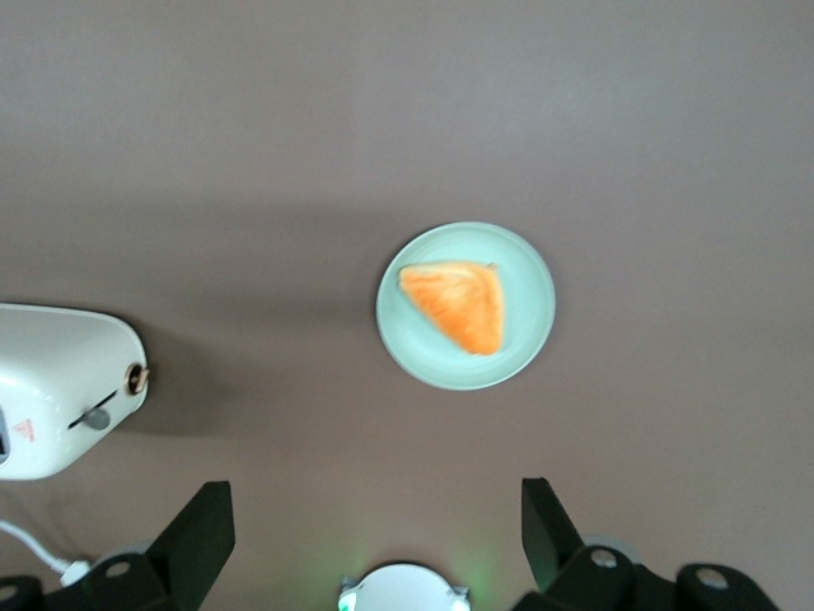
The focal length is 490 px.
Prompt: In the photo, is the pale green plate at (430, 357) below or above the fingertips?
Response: Above.

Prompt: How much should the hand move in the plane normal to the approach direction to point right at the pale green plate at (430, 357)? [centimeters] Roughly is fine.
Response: Right 3 cm, down 6 cm.

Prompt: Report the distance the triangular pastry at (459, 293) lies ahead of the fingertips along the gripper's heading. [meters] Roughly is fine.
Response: 0.40 m.

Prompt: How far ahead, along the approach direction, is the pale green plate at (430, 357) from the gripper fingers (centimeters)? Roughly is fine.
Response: 44 cm.

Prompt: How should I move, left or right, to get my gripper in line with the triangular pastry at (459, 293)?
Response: Right.

